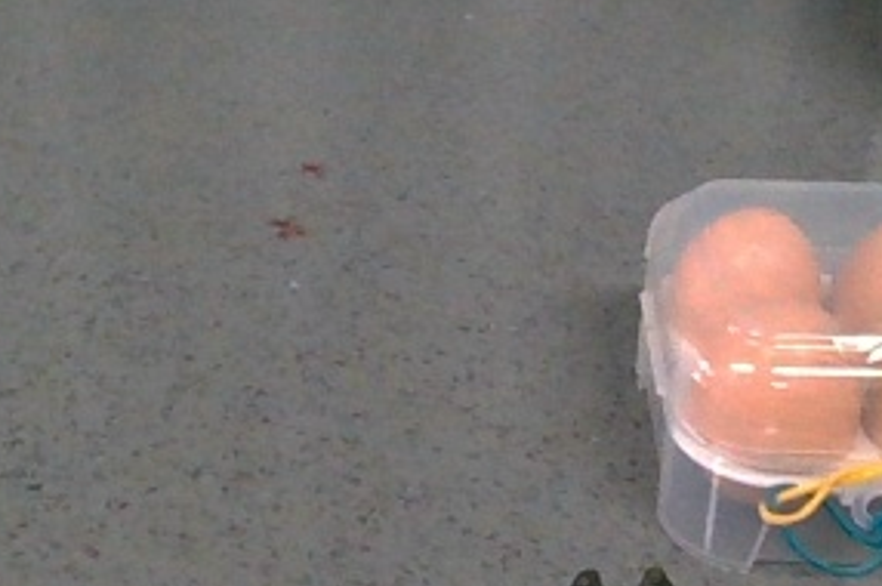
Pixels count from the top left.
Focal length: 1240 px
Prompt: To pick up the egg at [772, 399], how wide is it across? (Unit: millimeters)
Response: The egg at [772, 399] is approximately 41 millimeters in width.

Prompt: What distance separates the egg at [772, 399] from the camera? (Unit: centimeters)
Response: The estimated depth of the egg at [772, 399] from the camera is 29.0 centimeters.

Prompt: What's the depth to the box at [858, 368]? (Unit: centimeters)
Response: From the lens, the box at [858, 368] is about 29.0 centimeters away.

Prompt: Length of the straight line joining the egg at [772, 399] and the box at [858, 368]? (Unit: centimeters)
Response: The Euclidean distance from the egg at [772, 399] to the box at [858, 368] measures 2.2 centimeters.

